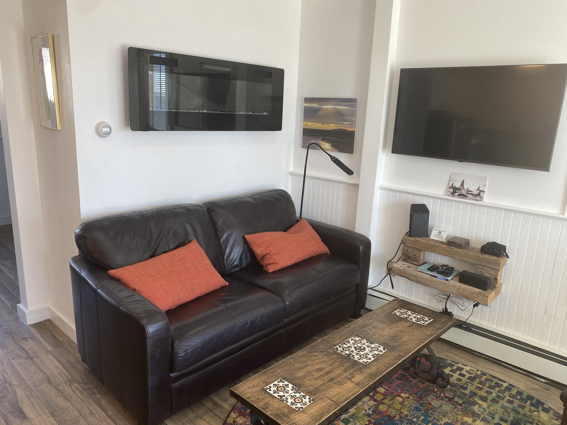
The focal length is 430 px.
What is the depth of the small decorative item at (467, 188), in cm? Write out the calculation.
Endpoints: (448, 184), (485, 189)
Real span: about 23.7 cm
Apparent span = sqrt((485 - 448)^2 + (189 - 184)^2) = 37 px
Depth = focal length * real span / apparent span = 430 * 23.7 / 37 = 275.4 cm
